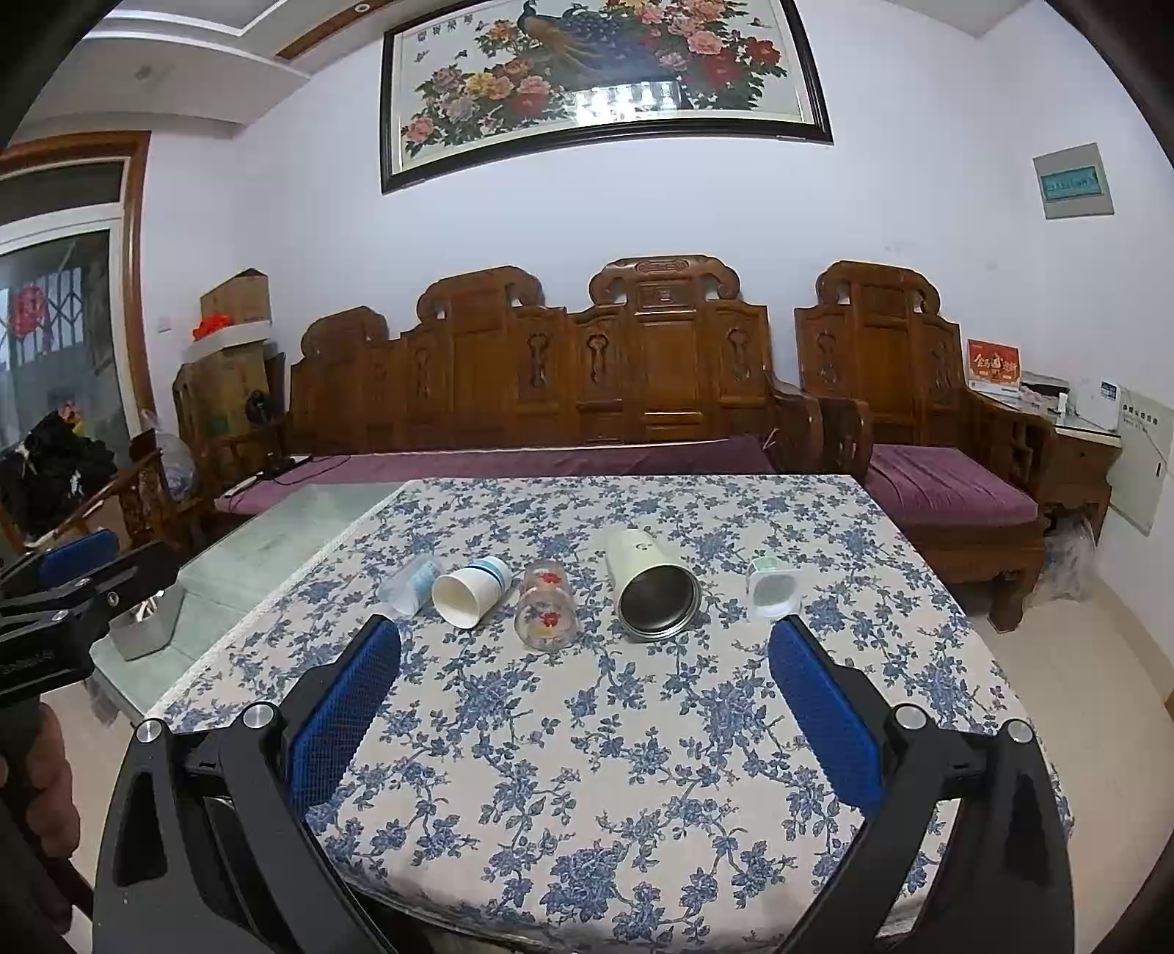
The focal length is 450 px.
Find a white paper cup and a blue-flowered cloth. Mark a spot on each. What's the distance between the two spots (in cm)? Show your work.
White paper cup: pixel (470, 591), depth ≈ 48.7 cm
Blue-flowered cloth: pixel (601, 793), depth ≈ 29.8 cm
Offset across the image ≈ 18.8 cm
Depth offset = 48.7 − 29.8 = 18.9 cm
Straight-line distance = √(offset across the image² + depth offset²) = √(18.8² + 18.9²) = 26.7 cm
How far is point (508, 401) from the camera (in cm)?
162.7
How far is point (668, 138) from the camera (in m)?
1.242
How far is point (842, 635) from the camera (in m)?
0.426
